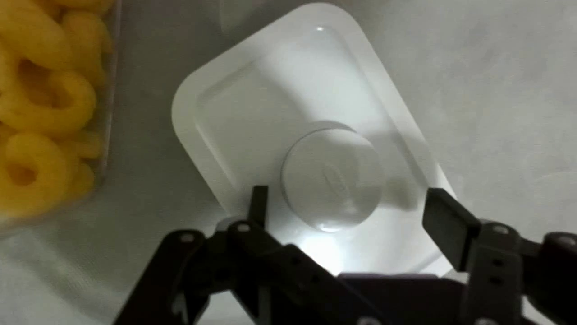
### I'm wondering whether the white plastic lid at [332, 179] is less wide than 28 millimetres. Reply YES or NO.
NO

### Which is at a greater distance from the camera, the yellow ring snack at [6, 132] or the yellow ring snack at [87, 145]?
the yellow ring snack at [87, 145]

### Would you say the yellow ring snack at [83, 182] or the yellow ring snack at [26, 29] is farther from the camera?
the yellow ring snack at [83, 182]

